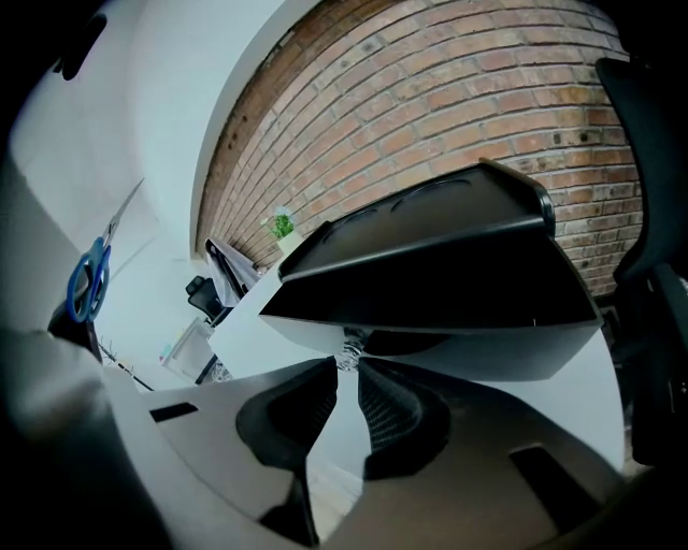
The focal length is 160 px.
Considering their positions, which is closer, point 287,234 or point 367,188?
point 367,188

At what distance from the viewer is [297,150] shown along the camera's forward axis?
0.53m

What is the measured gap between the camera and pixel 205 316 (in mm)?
2183

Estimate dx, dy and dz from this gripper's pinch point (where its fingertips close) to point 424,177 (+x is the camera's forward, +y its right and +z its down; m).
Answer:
(0.335, 0.253, -0.366)

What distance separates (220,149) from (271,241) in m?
0.64

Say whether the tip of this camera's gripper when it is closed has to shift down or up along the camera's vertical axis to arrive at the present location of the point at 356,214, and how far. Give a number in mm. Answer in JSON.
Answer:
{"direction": "up", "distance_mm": 143}

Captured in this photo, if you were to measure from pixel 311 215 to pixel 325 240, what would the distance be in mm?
589

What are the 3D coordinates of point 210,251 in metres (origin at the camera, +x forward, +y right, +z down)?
(1.056, -1.081, -0.189)

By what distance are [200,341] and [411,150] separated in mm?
3517

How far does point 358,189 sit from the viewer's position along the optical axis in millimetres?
561

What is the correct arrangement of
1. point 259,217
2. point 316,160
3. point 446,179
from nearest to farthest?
point 446,179
point 316,160
point 259,217

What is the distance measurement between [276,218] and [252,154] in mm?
383

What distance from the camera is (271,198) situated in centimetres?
75.4

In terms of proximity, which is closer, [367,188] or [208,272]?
[367,188]

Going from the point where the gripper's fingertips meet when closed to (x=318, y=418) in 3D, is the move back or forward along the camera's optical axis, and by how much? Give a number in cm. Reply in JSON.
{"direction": "back", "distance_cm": 2.8}

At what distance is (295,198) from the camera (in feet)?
2.30

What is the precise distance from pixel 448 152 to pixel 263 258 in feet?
4.32

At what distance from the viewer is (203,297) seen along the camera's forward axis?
85.68 inches

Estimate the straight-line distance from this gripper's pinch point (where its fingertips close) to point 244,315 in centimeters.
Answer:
45.9

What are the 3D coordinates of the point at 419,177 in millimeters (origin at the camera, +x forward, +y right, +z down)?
(448, 234, -315)

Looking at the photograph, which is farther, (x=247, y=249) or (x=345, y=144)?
(x=247, y=249)

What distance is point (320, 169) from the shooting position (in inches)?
21.88

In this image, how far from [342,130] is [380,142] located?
0.13m

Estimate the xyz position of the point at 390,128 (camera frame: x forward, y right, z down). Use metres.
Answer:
(0.377, 0.132, -0.441)

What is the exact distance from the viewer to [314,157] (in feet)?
1.74

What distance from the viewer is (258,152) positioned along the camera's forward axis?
22.95 inches

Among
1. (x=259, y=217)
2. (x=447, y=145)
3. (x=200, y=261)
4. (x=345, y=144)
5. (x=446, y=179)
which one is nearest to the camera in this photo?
(x=446, y=179)
